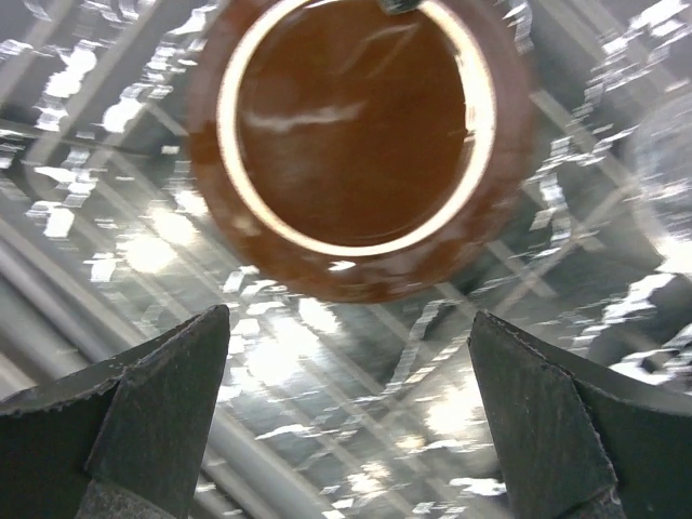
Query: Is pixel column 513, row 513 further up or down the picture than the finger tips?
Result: down
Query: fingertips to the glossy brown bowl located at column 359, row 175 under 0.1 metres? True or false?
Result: true
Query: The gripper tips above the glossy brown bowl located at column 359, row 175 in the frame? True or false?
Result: false
